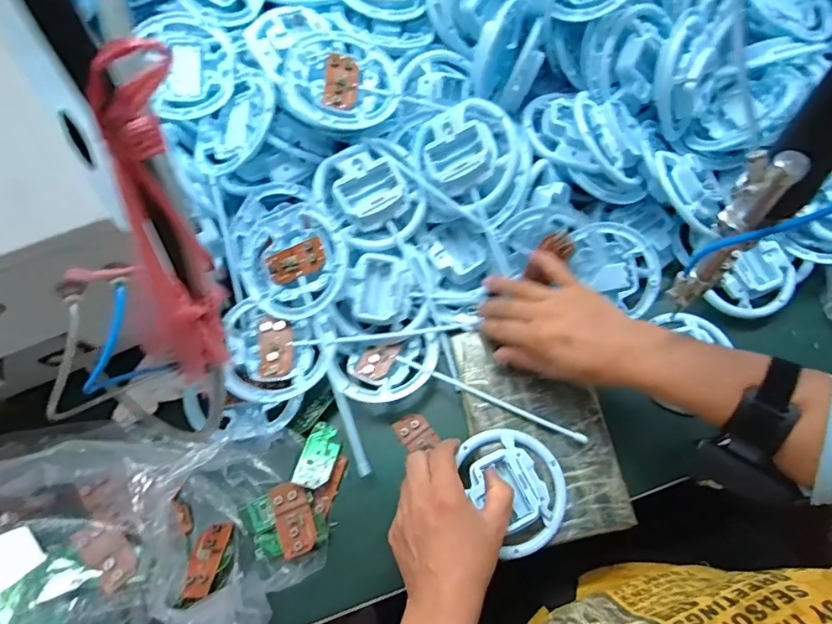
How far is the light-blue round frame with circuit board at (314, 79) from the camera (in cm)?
44.1
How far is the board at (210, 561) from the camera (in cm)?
40.5
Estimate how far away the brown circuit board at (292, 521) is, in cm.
42.0
